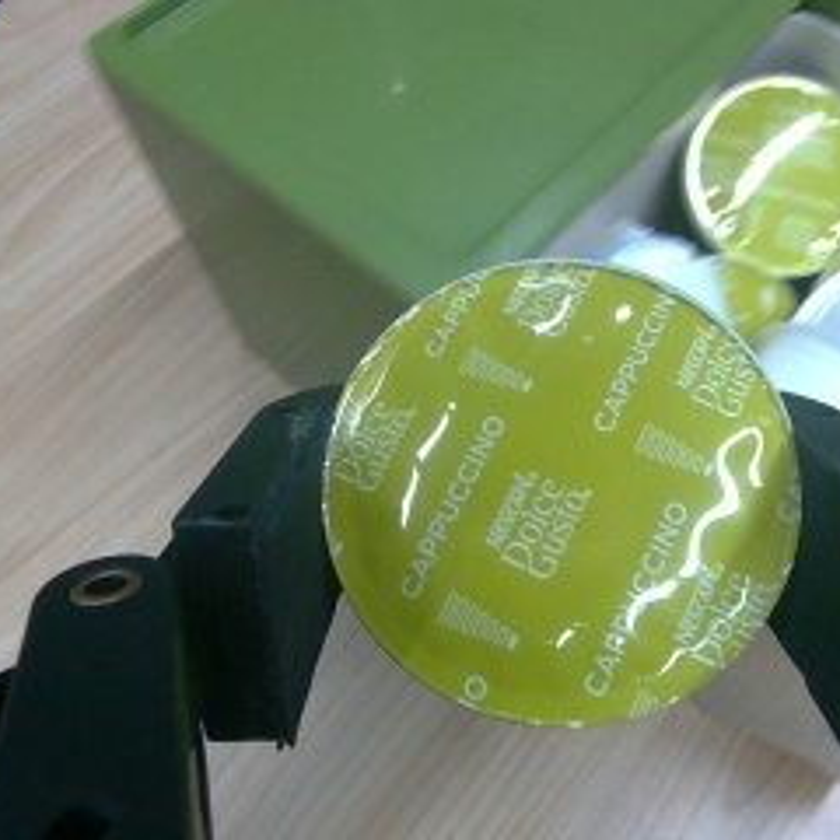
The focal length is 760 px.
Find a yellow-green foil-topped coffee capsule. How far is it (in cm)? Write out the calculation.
Position in the image: (561, 491)
Edges: (327, 493), (799, 493)
Span in the image = 799 - 327 = 472 px
True span ≈ 4.7 cm
Distance from the camera = focal length · true span / span in the image = 760 · 4.7 / 472 = 7.6 cm
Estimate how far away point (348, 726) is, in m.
0.23
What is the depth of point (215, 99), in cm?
17.3
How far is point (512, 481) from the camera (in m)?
0.07
